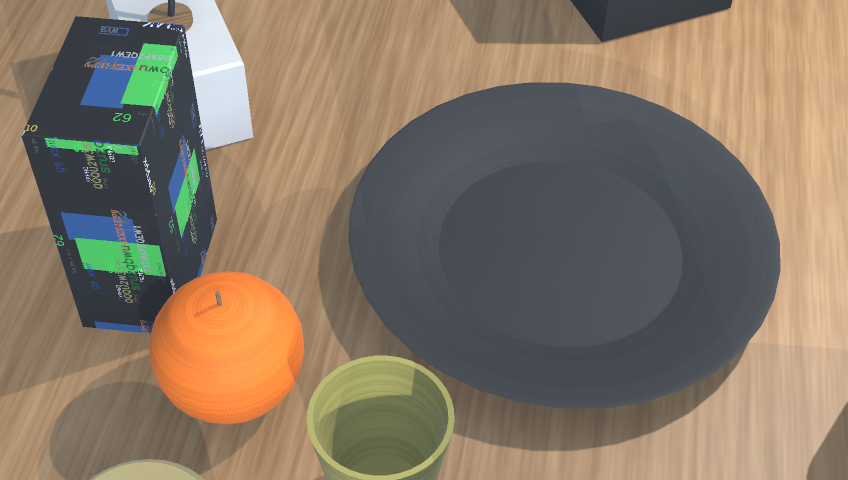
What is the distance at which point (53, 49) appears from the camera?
909 mm

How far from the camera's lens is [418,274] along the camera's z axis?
0.766 meters

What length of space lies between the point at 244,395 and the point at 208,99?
23.3 centimetres

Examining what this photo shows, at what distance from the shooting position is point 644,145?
32.87 inches

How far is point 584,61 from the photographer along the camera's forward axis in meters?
0.908

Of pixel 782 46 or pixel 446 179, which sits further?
pixel 782 46

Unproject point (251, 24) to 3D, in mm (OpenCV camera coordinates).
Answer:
(-127, -159, 930)

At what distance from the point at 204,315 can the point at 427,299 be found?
0.150 meters

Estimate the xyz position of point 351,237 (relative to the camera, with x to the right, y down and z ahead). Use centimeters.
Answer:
(-4.4, -0.2, 76.5)

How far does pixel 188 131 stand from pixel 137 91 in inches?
2.69

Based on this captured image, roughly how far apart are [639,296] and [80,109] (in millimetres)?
344

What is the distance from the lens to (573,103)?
852 millimetres

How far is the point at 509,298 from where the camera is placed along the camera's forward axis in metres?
0.761

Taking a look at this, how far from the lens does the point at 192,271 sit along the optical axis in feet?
2.467

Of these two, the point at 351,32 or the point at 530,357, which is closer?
the point at 530,357

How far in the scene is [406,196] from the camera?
2.632 ft

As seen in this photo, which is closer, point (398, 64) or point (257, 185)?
point (257, 185)
